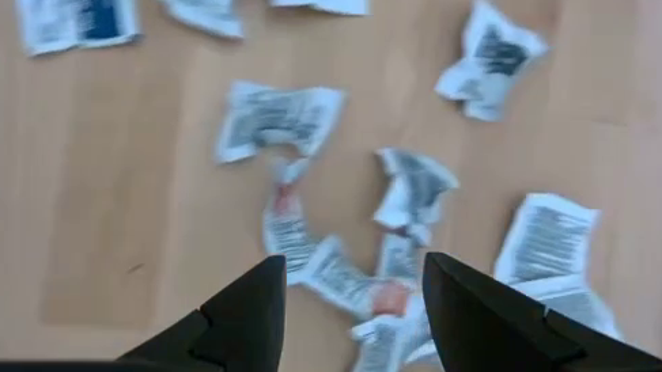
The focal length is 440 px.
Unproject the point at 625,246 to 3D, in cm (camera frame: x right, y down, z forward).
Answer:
(16.1, 3.3, 24.7)

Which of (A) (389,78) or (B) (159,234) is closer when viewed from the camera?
(B) (159,234)

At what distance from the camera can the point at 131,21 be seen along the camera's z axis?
19.6 centimetres

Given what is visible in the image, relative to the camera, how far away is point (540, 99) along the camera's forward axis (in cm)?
24.0

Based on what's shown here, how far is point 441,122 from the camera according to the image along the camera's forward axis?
227mm

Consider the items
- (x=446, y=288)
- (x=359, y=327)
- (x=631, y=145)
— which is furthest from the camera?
(x=631, y=145)

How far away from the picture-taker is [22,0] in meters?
0.187

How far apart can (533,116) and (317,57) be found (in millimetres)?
118

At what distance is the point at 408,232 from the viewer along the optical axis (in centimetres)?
21.2

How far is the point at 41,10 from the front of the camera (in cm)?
18.8

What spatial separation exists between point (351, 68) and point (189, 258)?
0.390 ft

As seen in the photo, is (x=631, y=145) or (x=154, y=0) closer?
(x=154, y=0)

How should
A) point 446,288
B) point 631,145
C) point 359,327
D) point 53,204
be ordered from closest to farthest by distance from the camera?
point 446,288
point 53,204
point 359,327
point 631,145

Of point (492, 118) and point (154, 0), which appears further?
point (492, 118)

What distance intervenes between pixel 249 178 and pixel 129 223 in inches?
2.25

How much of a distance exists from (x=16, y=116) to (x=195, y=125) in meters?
0.076

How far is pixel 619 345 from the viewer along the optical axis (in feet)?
0.209

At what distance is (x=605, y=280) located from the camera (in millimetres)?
244

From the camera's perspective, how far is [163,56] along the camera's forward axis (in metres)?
0.199

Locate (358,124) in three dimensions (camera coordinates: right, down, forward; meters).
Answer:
(0.013, -0.030, 0.218)

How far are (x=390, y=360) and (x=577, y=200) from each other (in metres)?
0.131

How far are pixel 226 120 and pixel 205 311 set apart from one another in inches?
5.49

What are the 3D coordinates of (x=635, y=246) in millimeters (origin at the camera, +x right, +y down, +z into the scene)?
(167, 33, 248)
